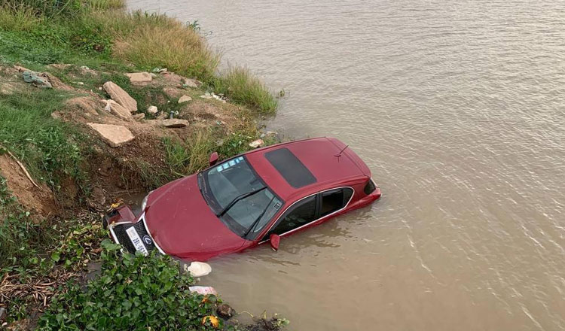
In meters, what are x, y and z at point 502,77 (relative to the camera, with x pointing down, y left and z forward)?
(-2.33, -5.81, 11.72)

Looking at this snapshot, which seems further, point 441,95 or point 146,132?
point 441,95

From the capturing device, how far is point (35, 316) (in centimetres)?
470

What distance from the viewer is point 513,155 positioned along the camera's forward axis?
9.02 metres

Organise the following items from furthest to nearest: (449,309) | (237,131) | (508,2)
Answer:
(508,2) > (237,131) > (449,309)

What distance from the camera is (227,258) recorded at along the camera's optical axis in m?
6.08

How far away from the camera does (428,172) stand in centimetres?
867

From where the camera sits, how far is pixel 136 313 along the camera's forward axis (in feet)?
14.6

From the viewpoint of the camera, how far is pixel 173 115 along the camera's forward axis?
9.40m

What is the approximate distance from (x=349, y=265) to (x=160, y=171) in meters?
3.60

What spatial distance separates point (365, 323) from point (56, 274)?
3823 mm

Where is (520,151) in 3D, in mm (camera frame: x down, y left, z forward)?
(-286, -4874, 9117)

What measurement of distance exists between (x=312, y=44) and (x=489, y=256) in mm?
9441

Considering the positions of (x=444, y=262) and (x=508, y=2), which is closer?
(x=444, y=262)

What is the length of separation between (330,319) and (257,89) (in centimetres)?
674

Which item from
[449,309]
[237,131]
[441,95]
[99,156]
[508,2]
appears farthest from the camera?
[508,2]

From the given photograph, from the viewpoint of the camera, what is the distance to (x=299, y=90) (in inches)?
468

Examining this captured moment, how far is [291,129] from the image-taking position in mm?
10289

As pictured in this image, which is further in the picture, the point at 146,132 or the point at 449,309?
the point at 146,132

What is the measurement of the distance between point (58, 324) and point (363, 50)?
1167cm

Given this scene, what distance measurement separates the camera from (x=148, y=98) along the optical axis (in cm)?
972

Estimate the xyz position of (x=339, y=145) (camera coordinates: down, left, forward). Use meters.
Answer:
(-0.34, -0.96, 7.52)

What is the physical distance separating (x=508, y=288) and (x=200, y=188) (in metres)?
4.63
